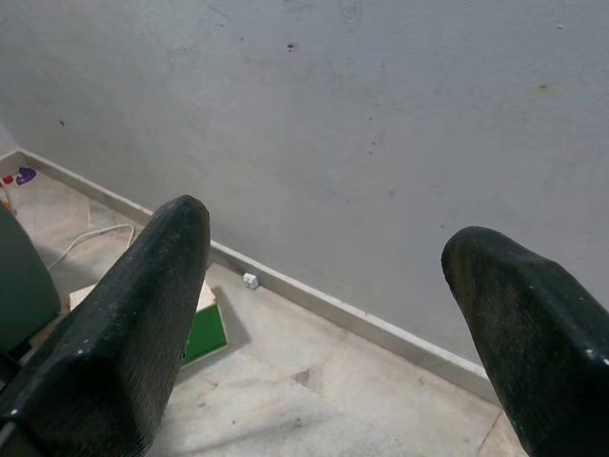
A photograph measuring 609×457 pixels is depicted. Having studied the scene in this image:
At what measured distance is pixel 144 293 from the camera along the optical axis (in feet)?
0.21

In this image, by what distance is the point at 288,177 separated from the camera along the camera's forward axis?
28.93 inches

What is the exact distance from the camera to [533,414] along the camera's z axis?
69 mm

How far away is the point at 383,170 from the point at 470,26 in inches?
9.30

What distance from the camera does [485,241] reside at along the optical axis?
0.09 m

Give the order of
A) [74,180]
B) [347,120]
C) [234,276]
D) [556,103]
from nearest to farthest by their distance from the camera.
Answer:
[556,103]
[347,120]
[234,276]
[74,180]

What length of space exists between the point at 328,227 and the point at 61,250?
3.053ft

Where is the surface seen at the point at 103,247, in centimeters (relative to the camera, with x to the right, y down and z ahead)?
(-63.7, 6.9, 120.1)

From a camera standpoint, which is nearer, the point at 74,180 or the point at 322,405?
the point at 322,405

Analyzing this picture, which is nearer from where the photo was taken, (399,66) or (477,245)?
(477,245)

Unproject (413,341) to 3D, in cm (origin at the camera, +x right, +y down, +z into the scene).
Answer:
(22.9, 24.9, 82.6)

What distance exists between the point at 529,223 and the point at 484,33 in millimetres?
253

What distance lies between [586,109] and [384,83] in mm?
226

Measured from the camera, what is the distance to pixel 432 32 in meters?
0.43

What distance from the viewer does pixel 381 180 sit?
61.5 cm

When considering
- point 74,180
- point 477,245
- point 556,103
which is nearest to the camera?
point 477,245

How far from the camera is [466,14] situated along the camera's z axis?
15.99 inches

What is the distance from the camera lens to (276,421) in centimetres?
81.0

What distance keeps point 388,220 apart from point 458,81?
264mm

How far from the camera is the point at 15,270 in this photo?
2.802 ft

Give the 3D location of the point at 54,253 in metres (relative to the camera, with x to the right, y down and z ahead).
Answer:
(-0.786, 0.089, 1.194)

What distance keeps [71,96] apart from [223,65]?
1.967 ft
